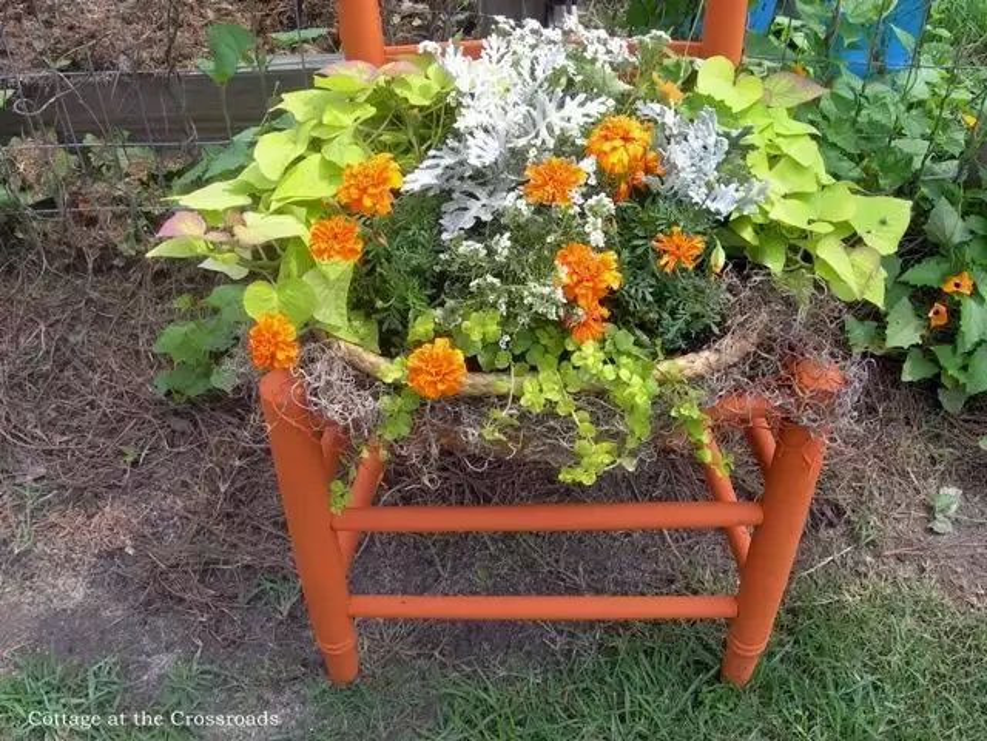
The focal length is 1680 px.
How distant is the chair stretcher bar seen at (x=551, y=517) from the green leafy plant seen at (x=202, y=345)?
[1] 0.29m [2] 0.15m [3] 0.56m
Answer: [3]
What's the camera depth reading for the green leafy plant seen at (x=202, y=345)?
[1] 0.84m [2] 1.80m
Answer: [2]
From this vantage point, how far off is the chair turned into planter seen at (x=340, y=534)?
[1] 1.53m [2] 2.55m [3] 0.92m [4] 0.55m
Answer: [1]
